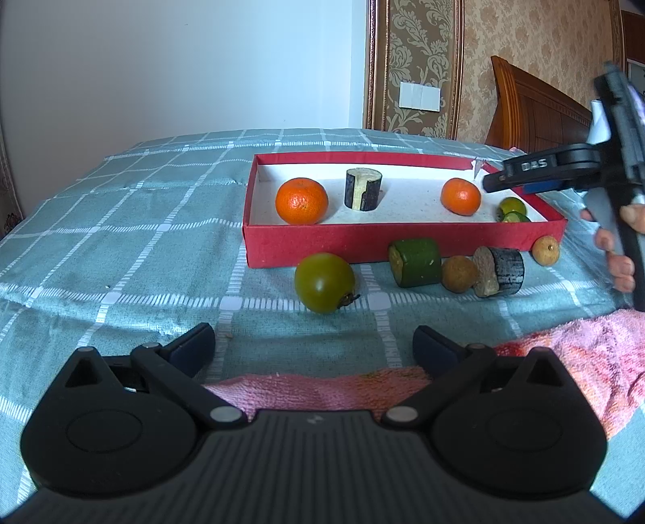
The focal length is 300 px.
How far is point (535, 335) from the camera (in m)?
0.130
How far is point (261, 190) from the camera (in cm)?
32.2
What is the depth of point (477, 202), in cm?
27.5
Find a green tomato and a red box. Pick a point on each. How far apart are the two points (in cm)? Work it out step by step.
Green tomato: at (323, 281), depth ≈ 15.8 cm
Red box: at (354, 235), depth ≈ 19.7 cm
Difference across the image ≈ 3.5 cm
Depth difference = 19.7 − 15.8 = 3.9 cm
Straight-line distance = √(difference across the image² + depth difference²) = √(3.5² + 3.9²) = 5.2 cm
